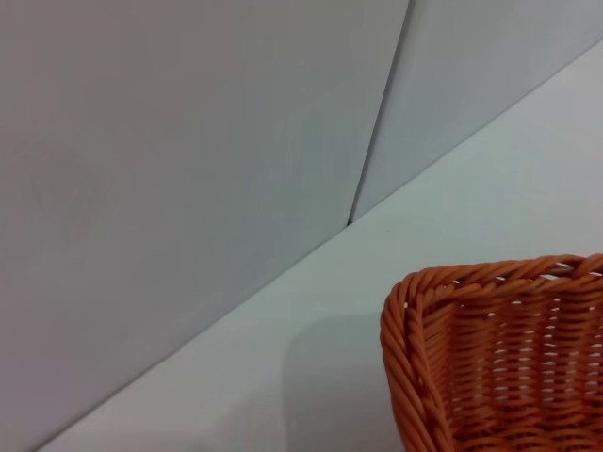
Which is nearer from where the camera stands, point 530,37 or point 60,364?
point 60,364

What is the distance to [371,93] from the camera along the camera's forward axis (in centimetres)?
27.7

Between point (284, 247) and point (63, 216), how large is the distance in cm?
15.4

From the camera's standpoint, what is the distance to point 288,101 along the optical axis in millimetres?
230

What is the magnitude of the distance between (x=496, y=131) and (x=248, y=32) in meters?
0.328

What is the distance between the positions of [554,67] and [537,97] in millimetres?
28

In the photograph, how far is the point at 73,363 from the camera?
0.800 feet

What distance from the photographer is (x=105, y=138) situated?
174 millimetres

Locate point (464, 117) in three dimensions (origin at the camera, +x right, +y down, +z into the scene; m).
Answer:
(0.117, -0.077, 0.401)

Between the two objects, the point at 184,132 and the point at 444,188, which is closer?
the point at 184,132

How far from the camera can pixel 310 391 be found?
0.307 meters

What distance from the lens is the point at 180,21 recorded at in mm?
165

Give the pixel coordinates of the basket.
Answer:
(498, 362)

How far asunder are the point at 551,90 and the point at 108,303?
0.434m

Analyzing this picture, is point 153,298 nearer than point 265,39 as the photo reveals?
No

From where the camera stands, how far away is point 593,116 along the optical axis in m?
0.499

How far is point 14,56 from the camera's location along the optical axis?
0.138 m

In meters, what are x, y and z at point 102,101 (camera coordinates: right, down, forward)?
(-0.055, -0.036, 0.164)
